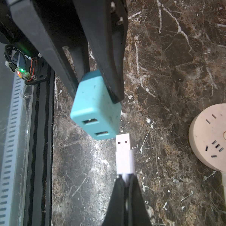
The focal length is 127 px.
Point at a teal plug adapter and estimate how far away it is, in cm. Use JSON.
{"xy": [96, 109], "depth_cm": 8.6}
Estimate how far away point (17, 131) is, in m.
0.312
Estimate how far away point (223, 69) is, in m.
0.253
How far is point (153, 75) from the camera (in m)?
0.281
